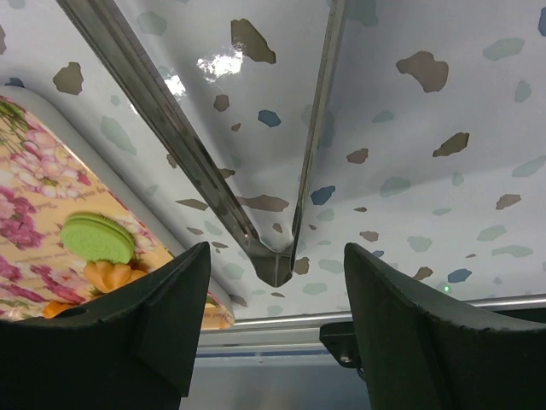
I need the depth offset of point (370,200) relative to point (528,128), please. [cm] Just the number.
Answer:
3.9
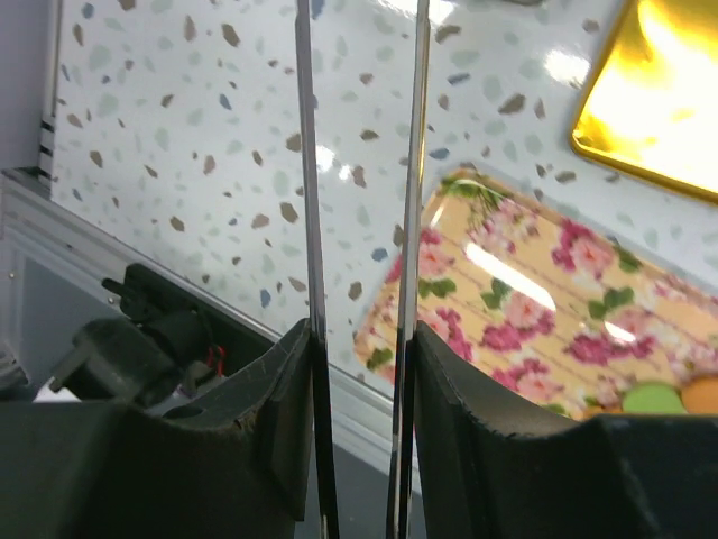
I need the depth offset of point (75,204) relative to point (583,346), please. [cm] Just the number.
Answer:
13.7
